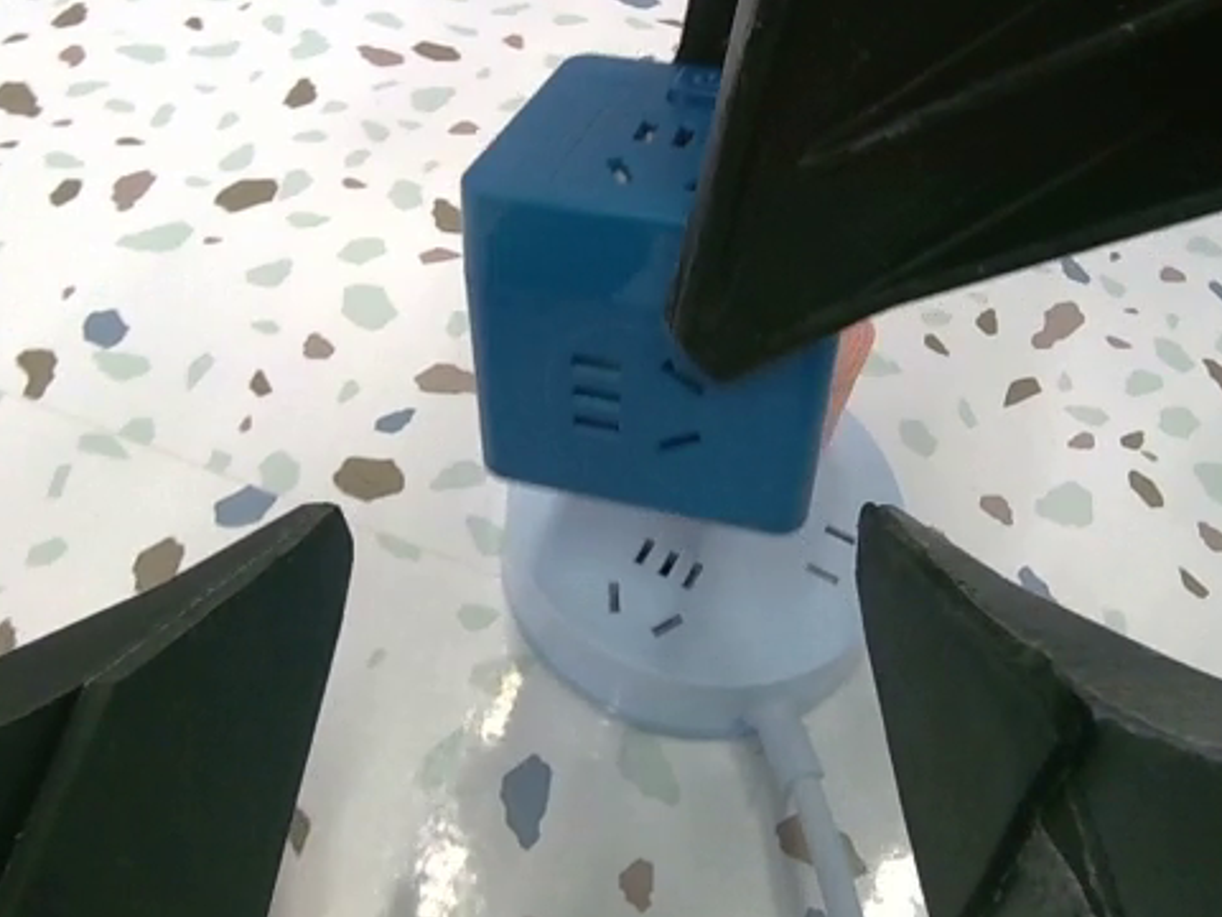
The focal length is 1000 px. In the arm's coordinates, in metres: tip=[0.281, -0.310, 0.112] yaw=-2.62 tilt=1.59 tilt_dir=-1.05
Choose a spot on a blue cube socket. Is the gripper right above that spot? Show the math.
Blue cube socket: pixel (596, 406)
Where the gripper would land: (579, 782)
Offset right in the image ≈ -0.001 m
Offset up in the image ≈ 0.020 m
Image right, in the arm's axes = (cos(yaw), sin(yaw)) = (cos(-2.62), sin(-2.62)) = (-0.867, -0.498)
Image up, in the arm's axes = (-sin(yaw), cos(yaw)) = (0.498, -0.867)
Move = offset right × image right + offset up × image up = -0.001 × (-0.867, -0.498) + 0.020 × (0.498, -0.867) = (0.011, -0.017) m
Target = tip + move = (0.281, -0.310) + (0.011, -0.017) = (0.292, -0.327) m
Length of the move = √(0.011² + (-0.017)²) = 0.02025 m
Lined up (within 0.02 m)? 0.02025 ≥ 0.02, so no
